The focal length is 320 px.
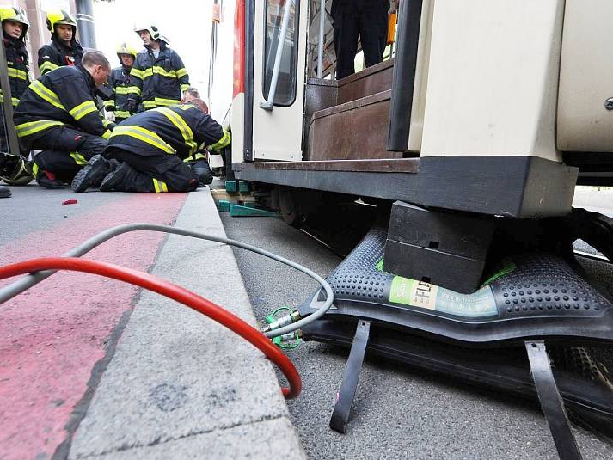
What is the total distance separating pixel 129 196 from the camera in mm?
3233

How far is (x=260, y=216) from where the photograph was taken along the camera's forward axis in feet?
10.9

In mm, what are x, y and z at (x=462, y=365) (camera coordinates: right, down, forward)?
(357, 311, 731)

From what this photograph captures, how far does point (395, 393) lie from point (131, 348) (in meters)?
0.57

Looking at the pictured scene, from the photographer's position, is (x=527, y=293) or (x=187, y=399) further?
(x=527, y=293)

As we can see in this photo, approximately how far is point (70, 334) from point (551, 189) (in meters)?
1.05

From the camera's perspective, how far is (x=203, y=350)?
588 mm

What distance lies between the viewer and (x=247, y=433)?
42 centimetres

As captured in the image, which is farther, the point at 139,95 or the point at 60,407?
the point at 139,95

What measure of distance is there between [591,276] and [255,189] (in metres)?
2.70

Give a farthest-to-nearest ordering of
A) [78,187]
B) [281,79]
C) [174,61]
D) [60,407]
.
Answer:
[174,61] > [78,187] > [281,79] > [60,407]

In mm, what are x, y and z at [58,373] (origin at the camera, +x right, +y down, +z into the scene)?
(-376, 218, 502)

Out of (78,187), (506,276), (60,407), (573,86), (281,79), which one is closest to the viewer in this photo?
(60,407)

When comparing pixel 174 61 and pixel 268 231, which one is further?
pixel 174 61

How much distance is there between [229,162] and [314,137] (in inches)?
80.4

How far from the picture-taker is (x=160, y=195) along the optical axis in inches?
132

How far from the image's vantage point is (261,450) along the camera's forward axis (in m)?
0.40

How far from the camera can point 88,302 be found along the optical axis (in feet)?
2.47

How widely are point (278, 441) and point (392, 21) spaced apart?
4.71 metres

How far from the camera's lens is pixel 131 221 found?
181cm

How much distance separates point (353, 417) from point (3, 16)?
7.07 m

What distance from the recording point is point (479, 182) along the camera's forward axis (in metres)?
0.72

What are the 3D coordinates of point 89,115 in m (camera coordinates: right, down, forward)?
(-2.61, -1.38, 3.98)
